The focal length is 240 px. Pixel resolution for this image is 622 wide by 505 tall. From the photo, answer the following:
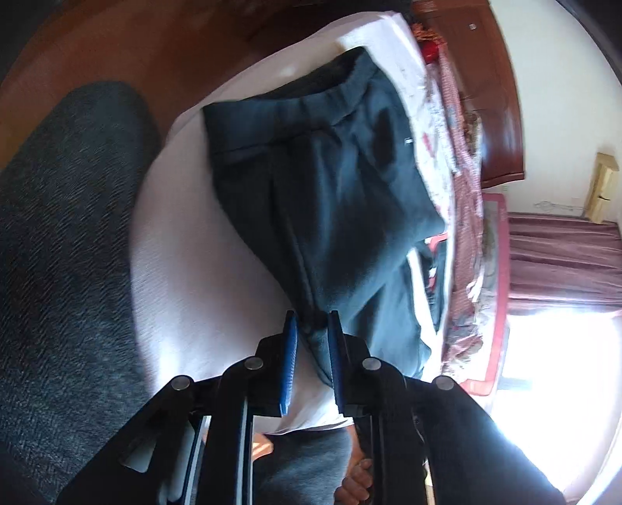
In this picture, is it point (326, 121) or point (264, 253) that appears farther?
point (326, 121)

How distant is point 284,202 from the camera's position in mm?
136

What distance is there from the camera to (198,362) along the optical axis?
0.134 m

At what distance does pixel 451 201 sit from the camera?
89.2 centimetres

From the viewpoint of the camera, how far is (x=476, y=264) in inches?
37.35

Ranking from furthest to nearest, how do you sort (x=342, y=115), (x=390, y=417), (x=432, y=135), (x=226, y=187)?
(x=432, y=135), (x=342, y=115), (x=226, y=187), (x=390, y=417)

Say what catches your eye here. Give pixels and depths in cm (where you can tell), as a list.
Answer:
- elastic waistband (311, 101): 15.8 cm
- white bed (194, 253): 12.9 cm
- wooden door (493, 97)

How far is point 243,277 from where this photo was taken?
15.2 cm

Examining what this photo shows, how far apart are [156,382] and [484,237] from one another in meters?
2.170

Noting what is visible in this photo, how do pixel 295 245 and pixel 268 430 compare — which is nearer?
pixel 295 245

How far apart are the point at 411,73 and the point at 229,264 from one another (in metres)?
0.799

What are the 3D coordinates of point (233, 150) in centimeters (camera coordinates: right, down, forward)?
(-4.6, -6.7, 12.7)

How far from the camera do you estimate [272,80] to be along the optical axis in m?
0.155

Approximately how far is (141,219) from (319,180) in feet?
0.364

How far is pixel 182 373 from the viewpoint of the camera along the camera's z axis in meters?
0.124

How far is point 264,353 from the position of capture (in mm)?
87

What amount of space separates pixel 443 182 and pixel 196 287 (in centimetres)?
90.2

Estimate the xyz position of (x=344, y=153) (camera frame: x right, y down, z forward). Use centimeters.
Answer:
(2.9, -9.2, 18.7)
